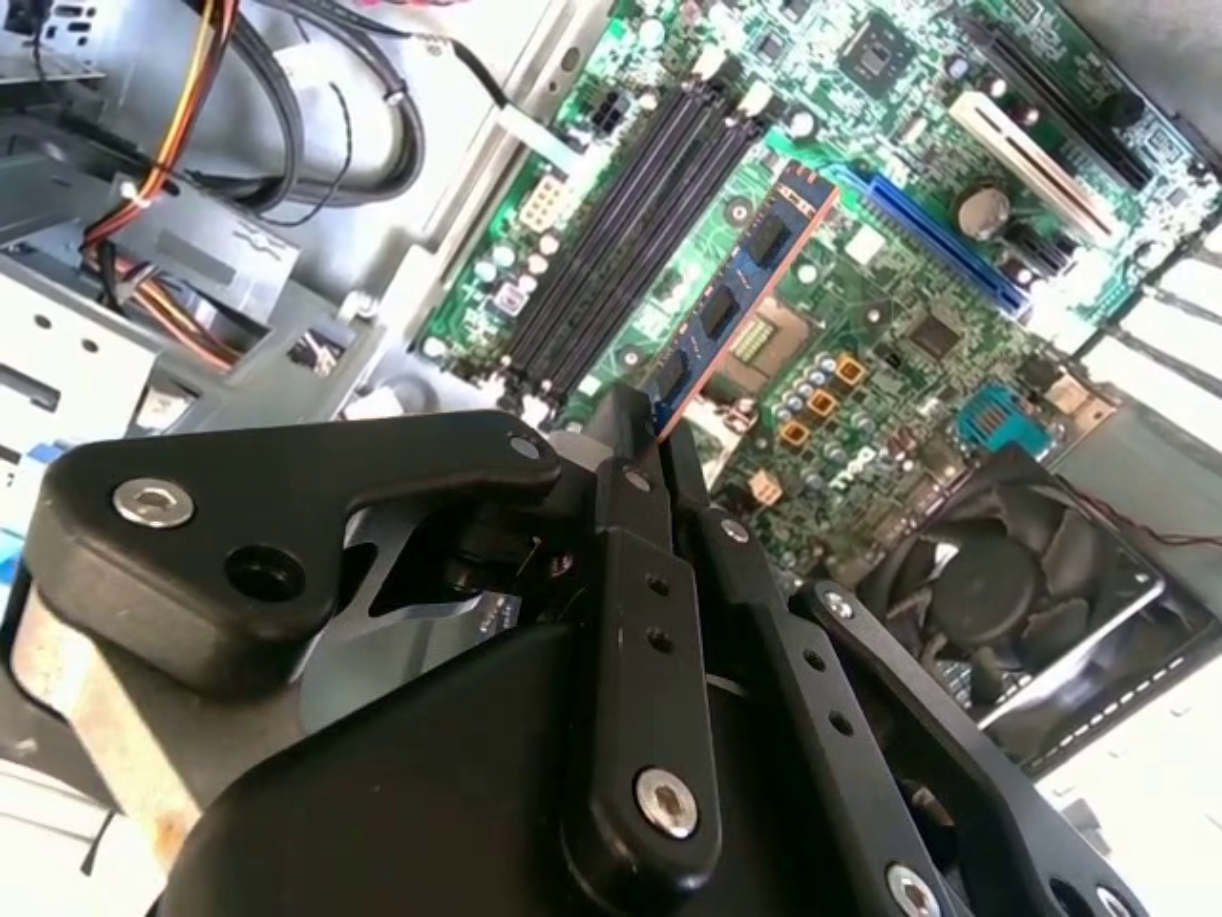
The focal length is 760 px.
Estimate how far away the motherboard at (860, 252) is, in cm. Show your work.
Actual size ≈ 25.1 cm
Edges: (577, 82), (1110, 403)
Apparent size = sqrt((1110 - 577)^2 + (403 - 82)^2) = 622 px
Depth = focal length * actual size / apparent size = 760 * 25.1 / 622 = 30.7 cm
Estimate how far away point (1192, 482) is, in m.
0.258
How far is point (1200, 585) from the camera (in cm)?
23.4
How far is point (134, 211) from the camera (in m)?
0.249
